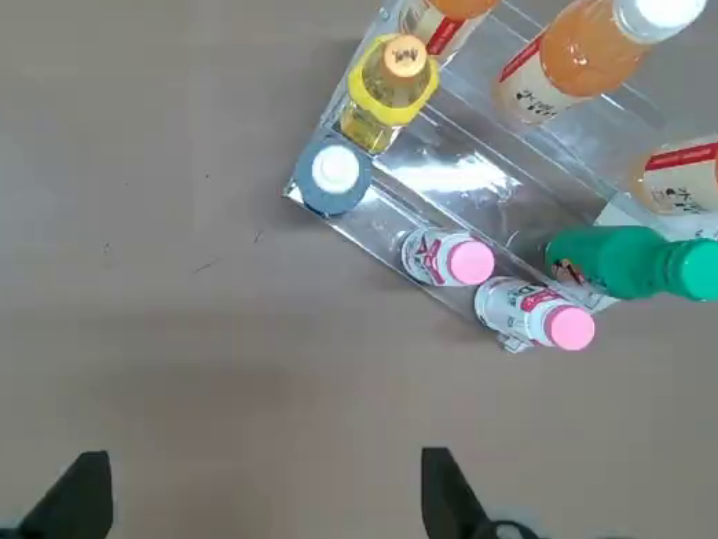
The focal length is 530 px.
Along the gripper's pointing direction, how far is the fingertip plane from the green bottle (centimeters)? Digits only. -> 28.2
sideways move needed to align with the green bottle (centimeters)? Digits only. Count right as positive. -> +27.7
Quick one: in the hand's frame, is the green bottle up or down from the tool line, and how far (centimeters)? Digits only. Count down as positive. -> -2.5
